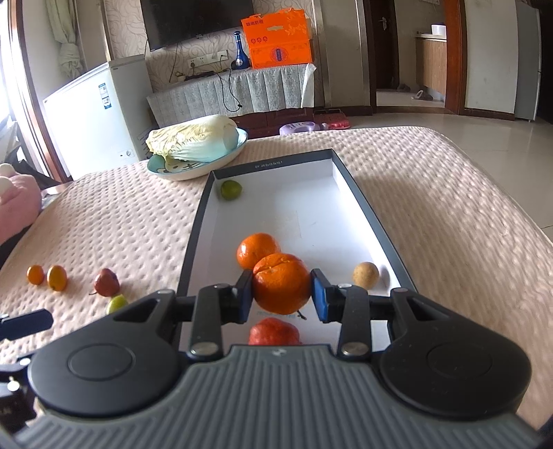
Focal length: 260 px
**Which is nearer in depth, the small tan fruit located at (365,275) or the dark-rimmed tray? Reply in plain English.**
Of the dark-rimmed tray and the small tan fruit located at (365,275), the one nearer the lens is the small tan fruit.

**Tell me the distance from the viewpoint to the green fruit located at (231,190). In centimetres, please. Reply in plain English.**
The z-distance from the camera to the green fruit located at (231,190) is 34.6 centimetres.

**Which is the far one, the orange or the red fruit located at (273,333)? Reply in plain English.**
Between the orange and the red fruit located at (273,333), the object deeper in the scene is the red fruit.

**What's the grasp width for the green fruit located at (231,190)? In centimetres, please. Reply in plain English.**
The width of the green fruit located at (231,190) is 3.2 centimetres.

